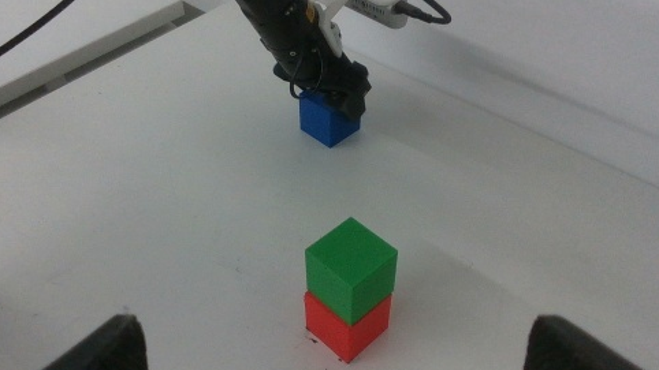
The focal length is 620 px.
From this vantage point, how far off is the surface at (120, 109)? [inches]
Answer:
28.8
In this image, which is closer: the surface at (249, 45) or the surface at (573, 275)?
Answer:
surface at (573, 275)
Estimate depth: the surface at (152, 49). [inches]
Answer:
32.3
